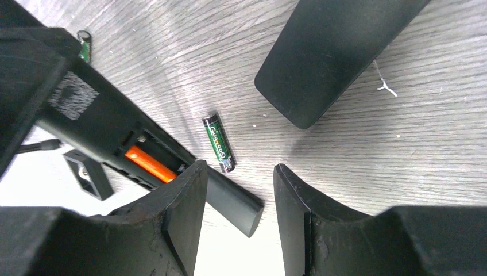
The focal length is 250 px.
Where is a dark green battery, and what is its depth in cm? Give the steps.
Location: (212, 123)
Opposite edges: (209, 116), (230, 171)
Size in the image = √((230 − 209)² + (171 − 116)²) = 59 px
Physical size ≈ 4.3 cm
Depth = focal length × physical size ÷ size in the image = 250 × 4.3 ÷ 59 = 18.2 cm
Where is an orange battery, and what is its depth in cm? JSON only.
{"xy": [136, 154], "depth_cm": 15.3}
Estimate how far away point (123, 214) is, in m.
0.069
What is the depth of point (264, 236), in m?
0.205
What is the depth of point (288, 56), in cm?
11.4
